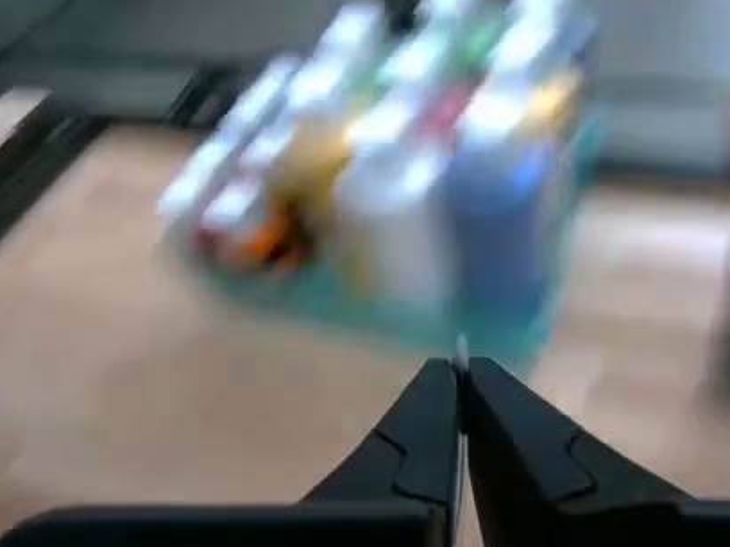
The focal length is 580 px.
Operator: Where along the depth axis is pixel [543, 34], counting from the camera? Use a full sentence.
Robot: Pixel [543, 34] has a depth from the camera of 27.8 cm.
Operator: Determine the distance from pixel [521, 131] to pixel [711, 385]. Use a full sentence.
Robot: The straight-line distance between pixel [521, 131] and pixel [711, 385] is 19.4 cm.
Operator: How far does pixel [521, 131] lie from the point of view of this shot? Use a full sentence.
Robot: Seen from the camera, pixel [521, 131] lies at a depth of 24.9 cm.
Operator: distance pixel [122, 176] and pixel [627, 18]
Use a full sentence.
Robot: Between pixel [122, 176] and pixel [627, 18], the distance is 197.3 cm.
Operator: How far off is pixel [394, 387] from whoever took this picture? Use a full sentence.
Robot: Pixel [394, 387] is at a depth of 36.4 cm.
Operator: At what distance from the camera does pixel [122, 176] appear? Use a full sentence.
Robot: The distance from the camera to pixel [122, 176] comes out to 56.7 cm.
Operator: Any idea how far pixel [394, 387] is from pixel [197, 227]? Use a full sentence.
Robot: A string stretched from pixel [394, 387] to pixel [197, 227] would measure 16.0 cm.
Operator: Depth of pixel [711, 385] from the viewer? Use a full sentence.
Robot: In this image, the depth of pixel [711, 385] is roughly 31.7 cm.
